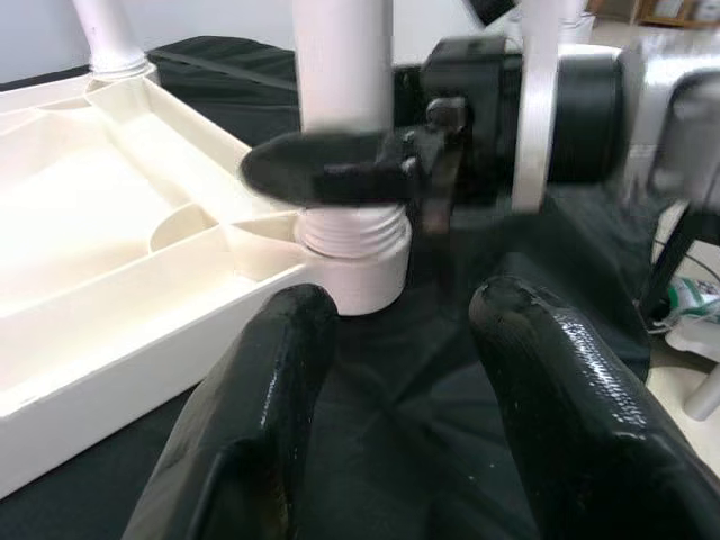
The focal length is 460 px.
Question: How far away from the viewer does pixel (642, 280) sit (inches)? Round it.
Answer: about 10 inches

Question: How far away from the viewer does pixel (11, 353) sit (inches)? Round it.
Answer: about 6 inches

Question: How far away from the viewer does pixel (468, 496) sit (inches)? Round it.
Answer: about 6 inches

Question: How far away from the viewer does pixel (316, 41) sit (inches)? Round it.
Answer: about 6 inches

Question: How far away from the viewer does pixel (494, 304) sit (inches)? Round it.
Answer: about 3 inches

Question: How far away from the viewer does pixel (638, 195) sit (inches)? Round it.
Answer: about 6 inches

